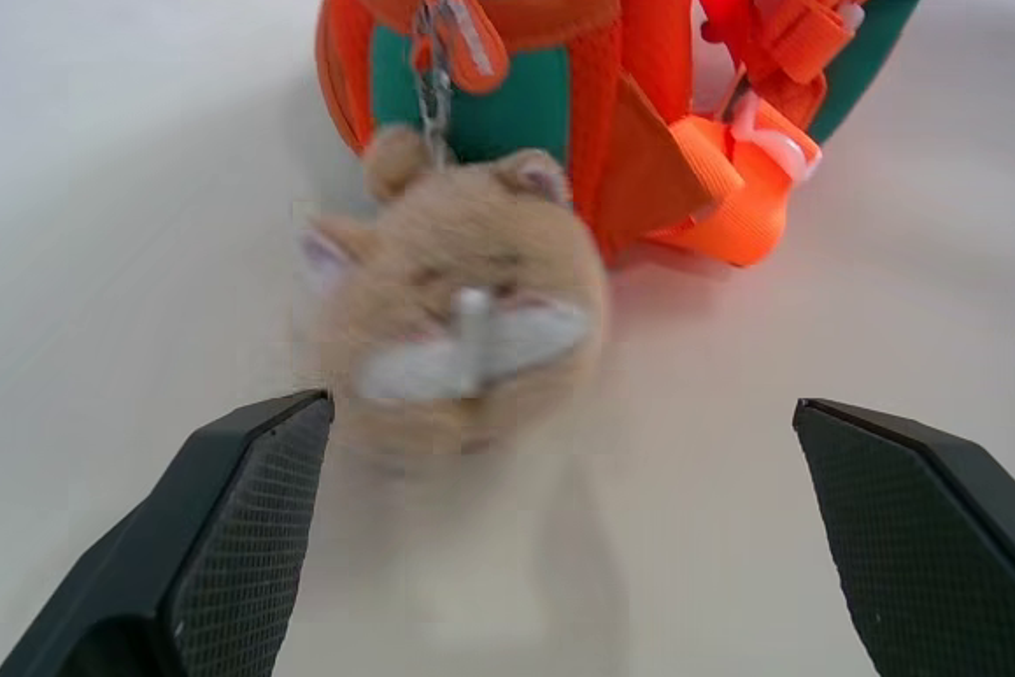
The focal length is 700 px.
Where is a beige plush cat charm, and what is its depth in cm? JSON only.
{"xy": [465, 299], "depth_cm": 13.2}
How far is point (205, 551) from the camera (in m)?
0.063
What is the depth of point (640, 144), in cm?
17.2
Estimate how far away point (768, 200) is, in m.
0.197
